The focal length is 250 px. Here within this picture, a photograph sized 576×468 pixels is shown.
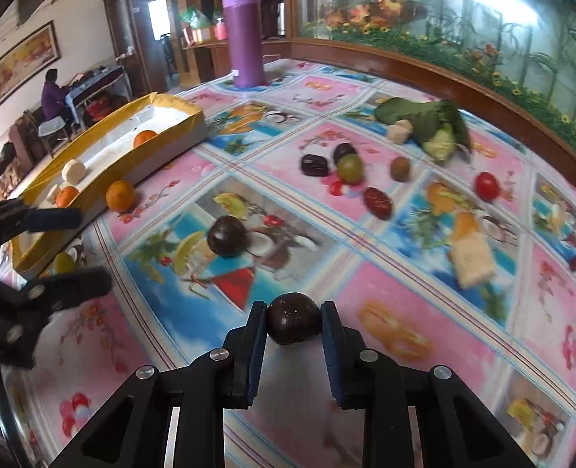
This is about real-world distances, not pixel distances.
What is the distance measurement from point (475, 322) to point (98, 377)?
266 millimetres

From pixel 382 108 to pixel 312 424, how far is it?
335 mm

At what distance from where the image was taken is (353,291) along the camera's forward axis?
150mm

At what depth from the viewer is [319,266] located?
0.533 feet

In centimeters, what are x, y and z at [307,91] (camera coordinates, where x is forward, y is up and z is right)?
(37.6, 24.8, 3.4)

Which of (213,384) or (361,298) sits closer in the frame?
(213,384)

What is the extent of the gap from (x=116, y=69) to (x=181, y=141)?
374.2 centimetres

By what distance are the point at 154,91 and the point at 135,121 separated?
3.700 metres

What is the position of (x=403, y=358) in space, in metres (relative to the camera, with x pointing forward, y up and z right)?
(0.120, -0.072, 0.068)

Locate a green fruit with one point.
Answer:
(63, 262)

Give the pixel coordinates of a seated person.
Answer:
(53, 96)

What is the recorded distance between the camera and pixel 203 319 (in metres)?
0.143

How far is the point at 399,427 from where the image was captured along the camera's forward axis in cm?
4.3

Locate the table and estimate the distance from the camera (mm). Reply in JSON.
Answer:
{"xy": [433, 297], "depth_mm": 142}

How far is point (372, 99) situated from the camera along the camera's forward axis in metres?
0.337

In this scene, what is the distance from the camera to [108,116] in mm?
288

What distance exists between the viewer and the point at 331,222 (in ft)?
0.607

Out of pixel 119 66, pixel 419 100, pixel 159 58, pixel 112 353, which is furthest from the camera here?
pixel 159 58

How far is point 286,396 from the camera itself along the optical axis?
0.113 metres

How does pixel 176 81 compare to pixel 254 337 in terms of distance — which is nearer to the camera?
pixel 254 337

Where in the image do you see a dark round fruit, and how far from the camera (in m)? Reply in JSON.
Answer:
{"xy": [293, 323], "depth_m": 0.107}
